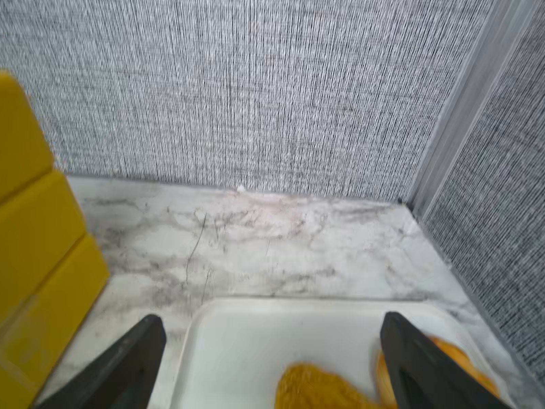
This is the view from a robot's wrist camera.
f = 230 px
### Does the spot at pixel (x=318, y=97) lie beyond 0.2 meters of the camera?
yes

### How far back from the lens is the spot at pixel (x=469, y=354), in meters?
approximately 0.252 meters

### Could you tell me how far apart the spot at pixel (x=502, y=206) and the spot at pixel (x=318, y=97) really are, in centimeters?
approximately 33.4 centimeters

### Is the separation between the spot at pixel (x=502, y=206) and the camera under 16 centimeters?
no

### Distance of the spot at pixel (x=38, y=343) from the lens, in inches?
approximately 8.0 inches

